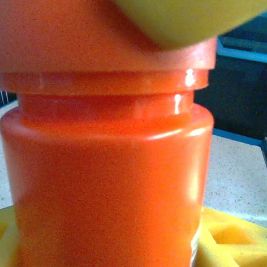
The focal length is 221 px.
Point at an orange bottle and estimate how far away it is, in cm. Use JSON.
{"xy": [105, 182], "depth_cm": 4.4}
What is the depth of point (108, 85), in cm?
4.2
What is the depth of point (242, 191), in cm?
43.1
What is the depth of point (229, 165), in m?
0.497
